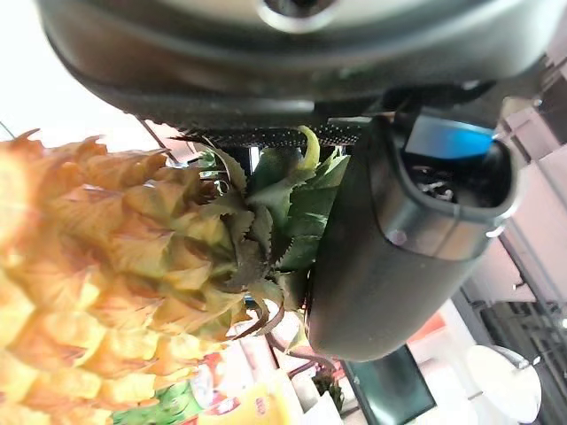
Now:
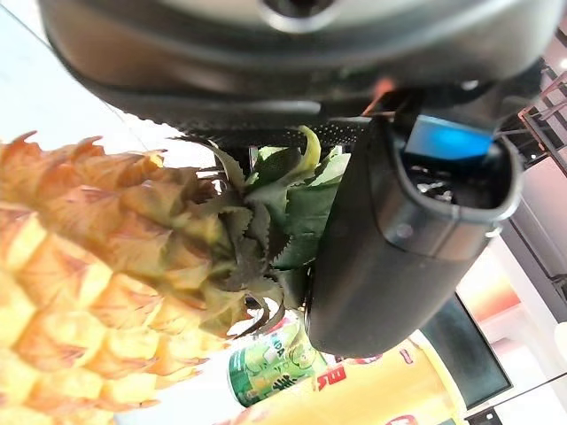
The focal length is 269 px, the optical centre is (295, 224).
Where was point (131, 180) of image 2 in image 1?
moved
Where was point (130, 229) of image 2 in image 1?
moved
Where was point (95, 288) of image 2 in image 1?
moved
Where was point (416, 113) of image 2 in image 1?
on the gripper
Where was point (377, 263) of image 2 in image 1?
on the gripper
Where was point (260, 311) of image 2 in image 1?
on the gripper
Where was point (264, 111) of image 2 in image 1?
on the gripper
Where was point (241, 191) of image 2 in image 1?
moved
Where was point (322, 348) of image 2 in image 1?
on the gripper
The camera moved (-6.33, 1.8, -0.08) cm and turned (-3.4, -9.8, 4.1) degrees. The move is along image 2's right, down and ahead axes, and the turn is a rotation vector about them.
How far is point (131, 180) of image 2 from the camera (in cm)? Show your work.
Match in image 1: it moved, so can't triangulate
Depth ≈ 8.9 cm
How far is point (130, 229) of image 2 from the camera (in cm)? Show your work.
Match in image 1: it moved, so can't triangulate
Depth ≈ 7.8 cm
